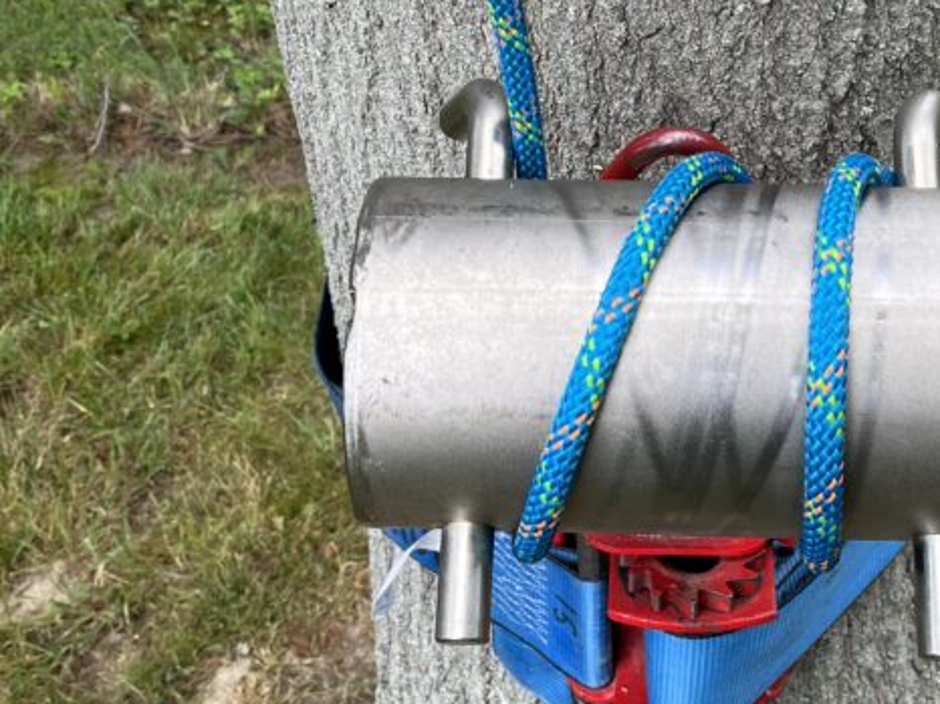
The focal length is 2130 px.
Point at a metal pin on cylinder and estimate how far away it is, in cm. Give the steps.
Pixel: (464, 531)
Endpoints: (460, 644), (481, 77)
Size in pixels = √((481 − 460)² + (644 − 77)²) = 567 px
True size ≈ 19.2 cm
Distance from the camera = focal length × true size ÷ size in pixels = 2130 × 19.2 ÷ 567 = 72.1 cm
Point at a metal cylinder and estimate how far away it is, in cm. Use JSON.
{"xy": [711, 358], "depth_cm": 70.2}
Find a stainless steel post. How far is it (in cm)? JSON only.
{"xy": [936, 547], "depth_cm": 72.2}
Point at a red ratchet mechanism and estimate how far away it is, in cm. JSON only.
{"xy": [682, 600], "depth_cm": 82.3}
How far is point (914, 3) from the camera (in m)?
0.88
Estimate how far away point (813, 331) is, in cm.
69.1
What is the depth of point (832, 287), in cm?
69.2
